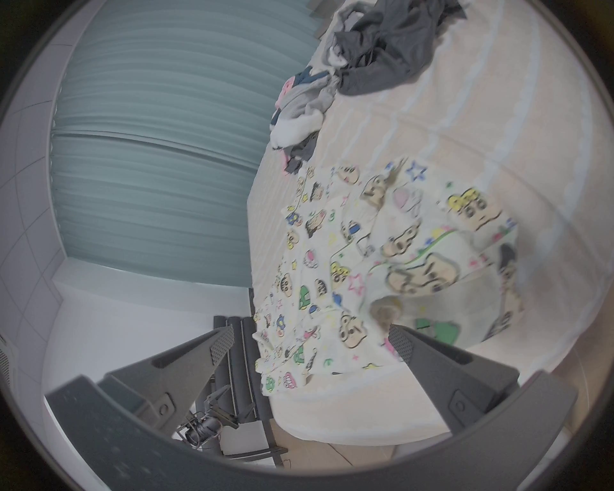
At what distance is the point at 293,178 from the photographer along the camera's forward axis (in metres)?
0.50

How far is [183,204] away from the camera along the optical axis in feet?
4.43

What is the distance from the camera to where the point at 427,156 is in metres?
0.15

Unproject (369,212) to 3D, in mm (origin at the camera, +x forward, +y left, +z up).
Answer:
(202, -80, 42)

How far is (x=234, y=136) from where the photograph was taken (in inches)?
46.07

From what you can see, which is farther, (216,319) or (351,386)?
(216,319)

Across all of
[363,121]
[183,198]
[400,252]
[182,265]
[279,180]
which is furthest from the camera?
[182,265]

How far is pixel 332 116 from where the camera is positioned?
0.36 metres

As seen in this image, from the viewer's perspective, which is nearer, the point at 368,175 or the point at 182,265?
the point at 368,175

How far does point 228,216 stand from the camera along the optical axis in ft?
5.30

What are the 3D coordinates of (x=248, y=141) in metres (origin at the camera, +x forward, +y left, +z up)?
(1.231, 0.499, 0.891)

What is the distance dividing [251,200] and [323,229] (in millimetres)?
989

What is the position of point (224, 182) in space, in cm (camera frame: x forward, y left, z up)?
(139.2, 76.4, 58.7)

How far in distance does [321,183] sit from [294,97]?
12.37 inches

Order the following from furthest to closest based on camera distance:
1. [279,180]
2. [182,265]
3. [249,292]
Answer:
[249,292], [182,265], [279,180]

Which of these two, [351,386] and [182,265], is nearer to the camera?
[351,386]

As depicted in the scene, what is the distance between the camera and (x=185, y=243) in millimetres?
1568

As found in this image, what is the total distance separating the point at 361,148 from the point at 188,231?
72.88 inches

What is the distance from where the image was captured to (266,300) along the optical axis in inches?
20.48

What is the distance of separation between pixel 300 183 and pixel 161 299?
217.2 cm

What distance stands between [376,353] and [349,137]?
0.35m

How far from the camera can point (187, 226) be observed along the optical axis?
4.887 ft

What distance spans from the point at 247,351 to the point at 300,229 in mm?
1832
